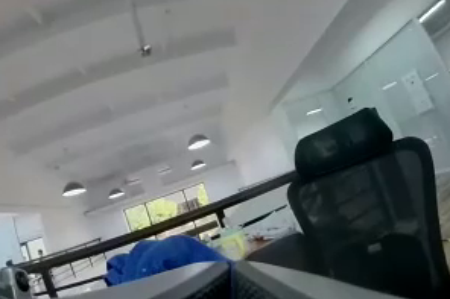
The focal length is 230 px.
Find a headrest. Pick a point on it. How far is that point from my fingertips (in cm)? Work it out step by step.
Where the fingertips would meet: at (218, 259), depth ≈ 10.7 cm
Headrest: at (356, 138), depth ≈ 73.7 cm
Forward = object depth - fingertip depth = 73.7 - 10.7 = 63.0 cm
Right of the fingertips ≈ 43.1 cm
Down from the fingertips ≈ -9.7 cm
Distance = sqrt(forward^2 + right^2 + down^2) = sqrt(63.0^2 + 43.1^2 + (-9.7)^2) = 76.9 cm
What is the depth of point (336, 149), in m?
0.783
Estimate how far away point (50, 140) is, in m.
4.344
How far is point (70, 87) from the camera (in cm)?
340.6
